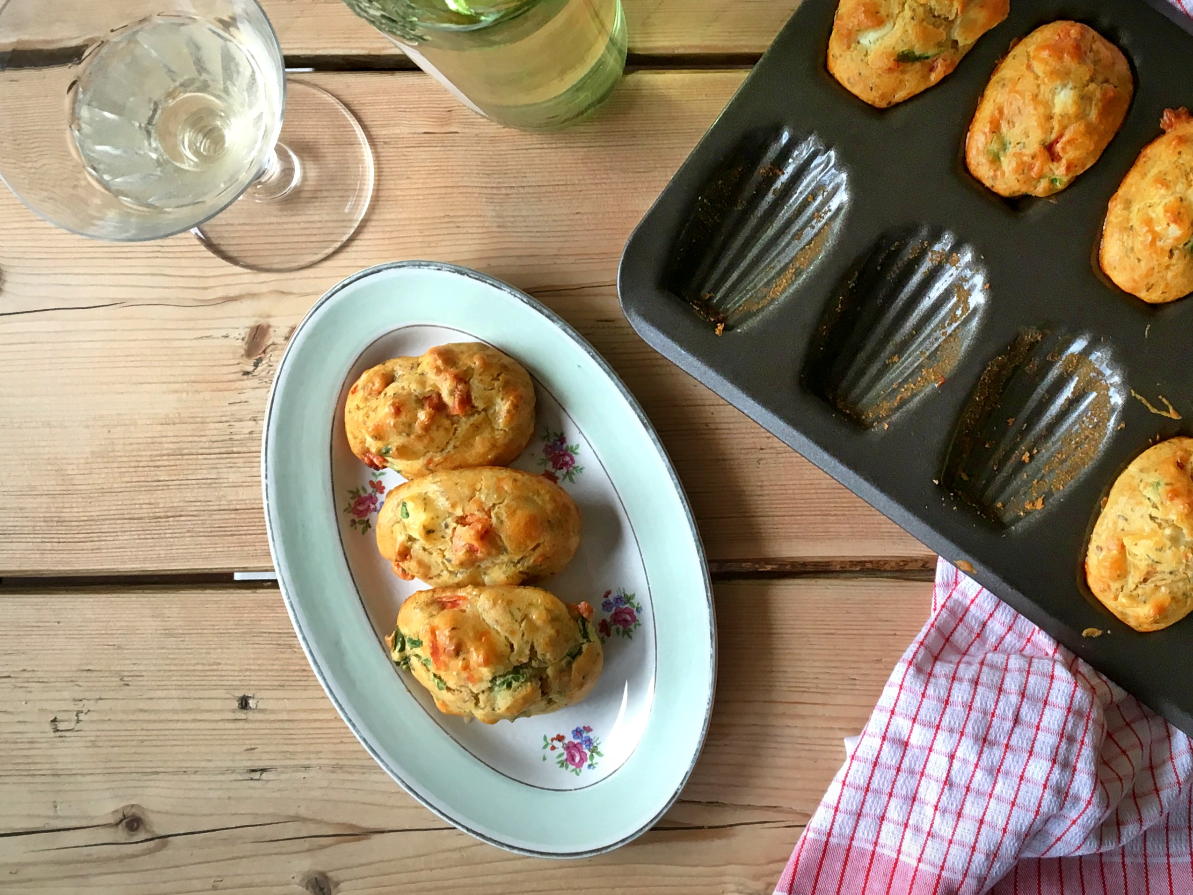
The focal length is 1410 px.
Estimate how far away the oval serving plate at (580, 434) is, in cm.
52.0
